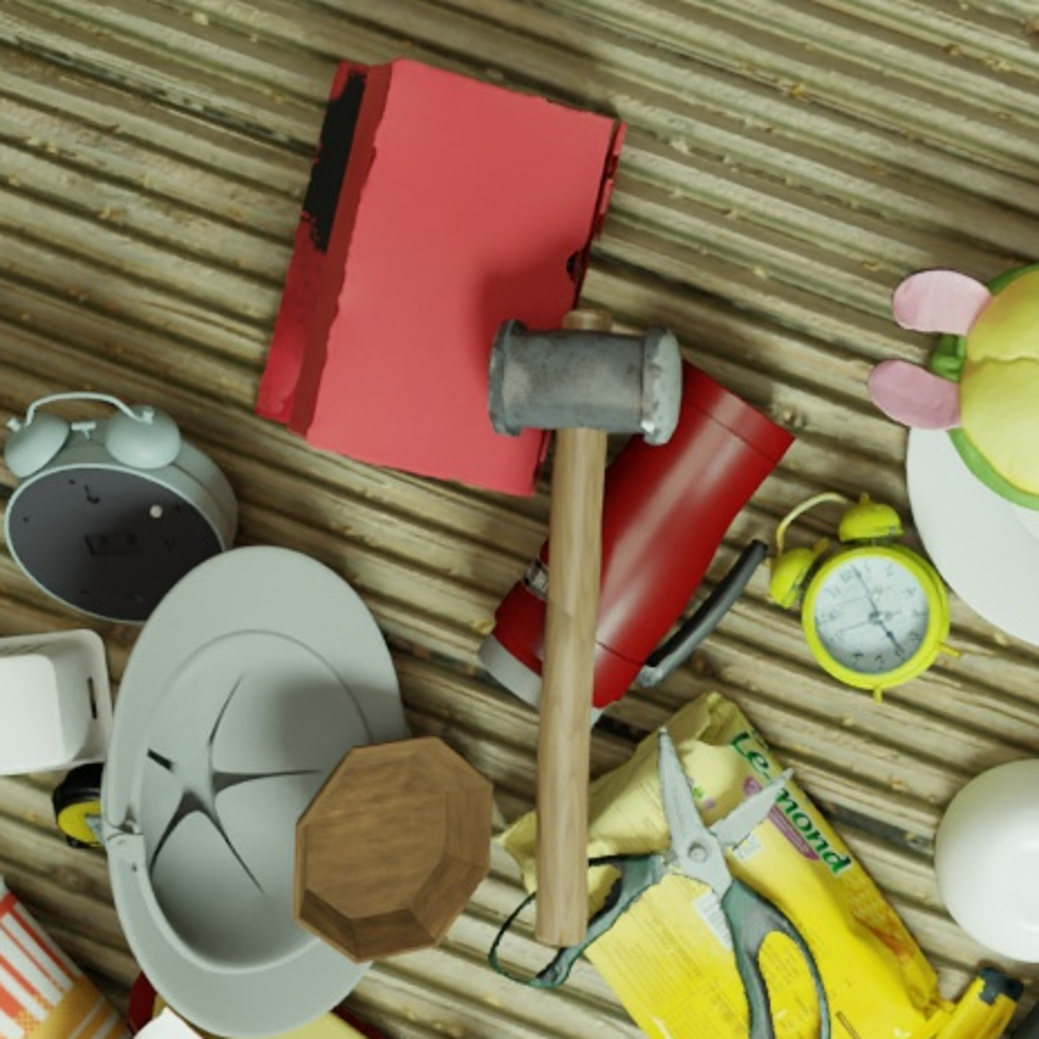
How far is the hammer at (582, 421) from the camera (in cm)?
106.5
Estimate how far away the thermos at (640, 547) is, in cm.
113.0
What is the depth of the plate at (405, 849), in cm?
112.7
